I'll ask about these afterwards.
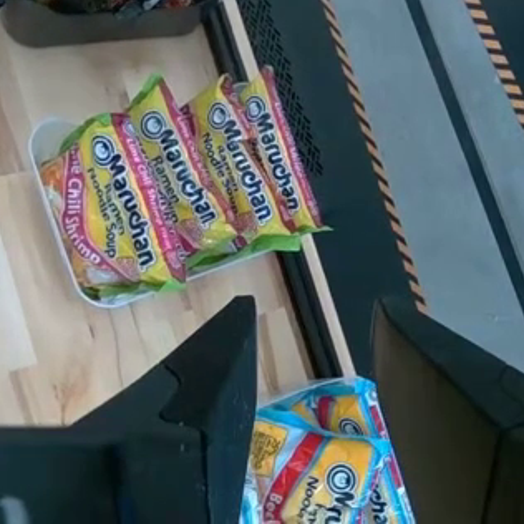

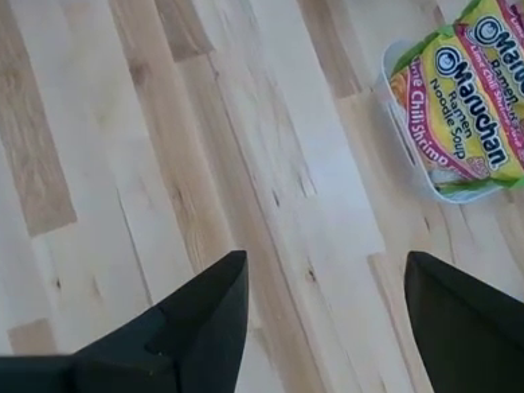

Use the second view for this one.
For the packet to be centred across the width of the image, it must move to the left.
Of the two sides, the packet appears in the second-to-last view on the left.
